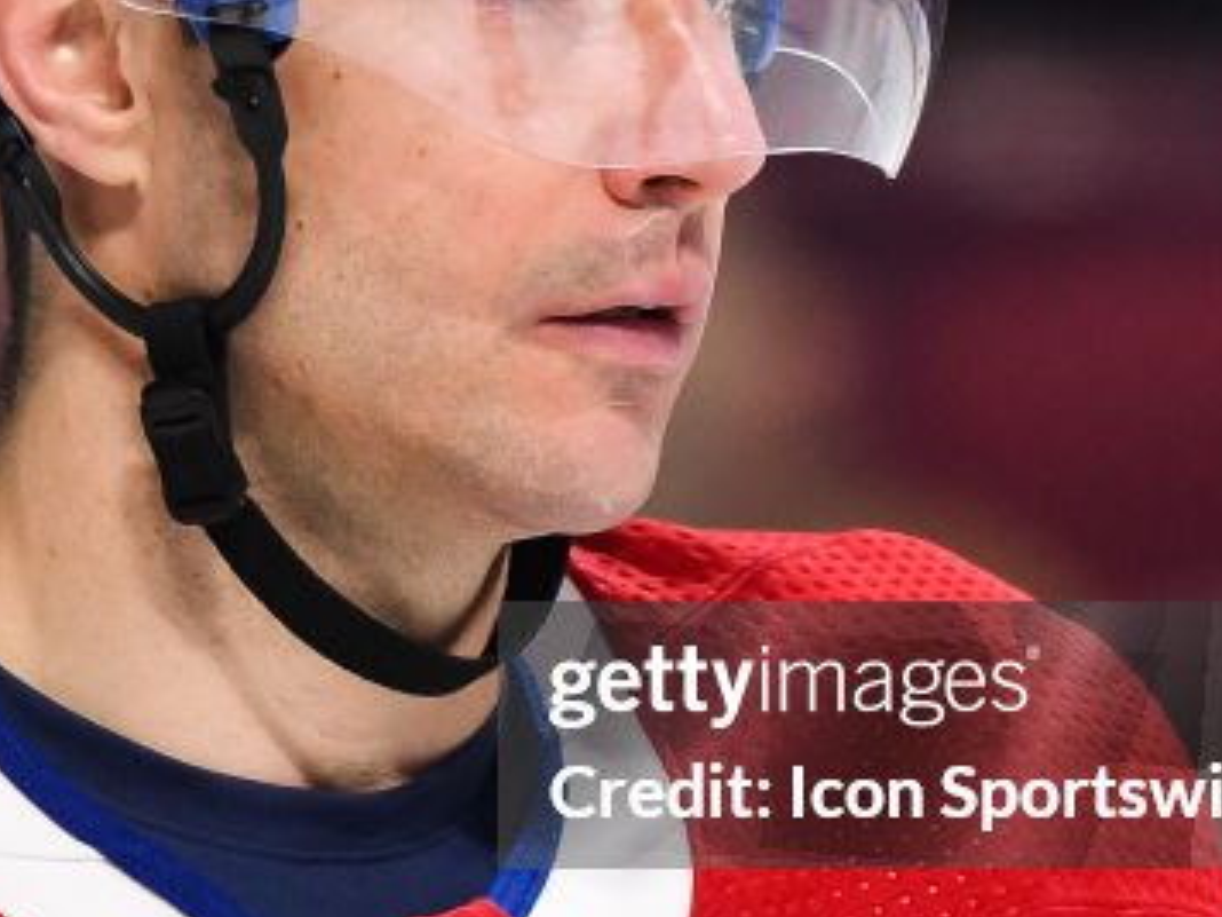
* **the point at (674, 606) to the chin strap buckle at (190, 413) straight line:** 0.16 m
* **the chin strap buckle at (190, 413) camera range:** 1.69 m
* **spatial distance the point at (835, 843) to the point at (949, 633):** 0.08 m
